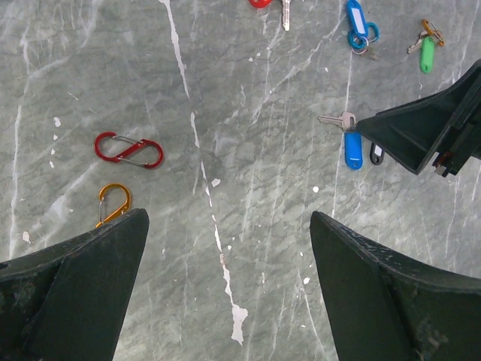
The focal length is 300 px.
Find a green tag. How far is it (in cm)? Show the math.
Pixel: (426, 62)
Opposite edges: (425, 72), (429, 37)
Size in the image = √((429 − 425)² + (72 − 37)²) = 35 px
Actual size ≈ 4.8 cm
Distance = focal length × actual size / size in the image = 300 × 4.8 / 35 = 41.1 cm
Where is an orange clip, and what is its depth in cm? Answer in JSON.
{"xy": [428, 25], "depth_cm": 39.1}
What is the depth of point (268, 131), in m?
0.286
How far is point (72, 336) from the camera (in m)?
0.086
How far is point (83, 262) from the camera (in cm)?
9.2
